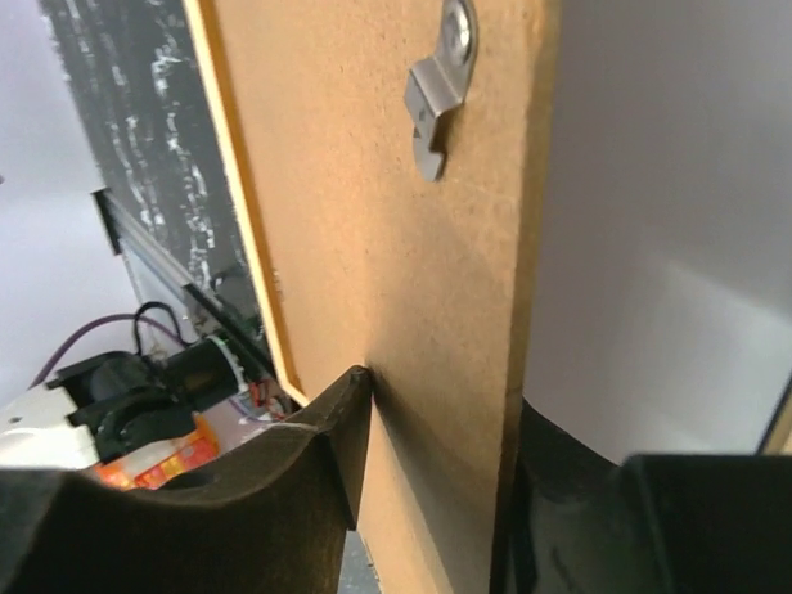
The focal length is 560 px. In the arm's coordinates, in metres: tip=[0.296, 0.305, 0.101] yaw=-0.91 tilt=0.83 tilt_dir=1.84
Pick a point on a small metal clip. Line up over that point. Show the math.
Small metal clip: pixel (440, 75)
Spot straight below the gripper: (421, 378)
Gap right in the picture: about 0.028 m
Gap up in the picture: about 0.082 m
Picture right, in the arm's axes = (cos(yaw), sin(yaw)) = (cos(-0.91), sin(-0.91)) = (0.614, -0.790)
Picture up, in the arm's axes = (-sin(yaw), cos(yaw)) = (0.790, 0.614)
Move = gap right * picture right + gap up * picture up = 0.028 * (0.614, -0.790) + 0.082 * (0.790, 0.614) = (0.082, 0.028) m
Target = tip + move = (0.296, 0.305) + (0.082, 0.028) = (0.378, 0.333) m
Distance to move = sqrt(0.082^2 + 0.028^2) = 0.087 m
Lined up already (within 0.02 m)? 0.087 >= 0.02, so no
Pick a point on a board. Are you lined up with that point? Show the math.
Board: pixel (395, 256)
Spot straight below the gripper: (421, 378)
Gap right in the picture: about 0.008 m, ignoring height (the point only appears left of the landing spot because of the viewpoint)
Gap up in the picture: about 0.044 m
Picture right, in the arm's axes = (cos(yaw), sin(yaw)) = (cos(-0.91), sin(-0.91)) = (0.614, -0.790)
Picture up, in the arm's axes = (-sin(yaw), cos(yaw)) = (0.790, 0.614)
Move = gap right * picture right + gap up * picture up = 0.008 * (0.614, -0.790) + 0.044 * (0.790, 0.614) = (0.040, 0.021) m
Target = tip + move = (0.296, 0.305) + (0.040, 0.021) = (0.336, 0.326) m
Distance to move = sqrt(0.040^2 + 0.021^2) = 0.045 m
Lined up (within 0.02 m)? 0.045 >= 0.02, so no
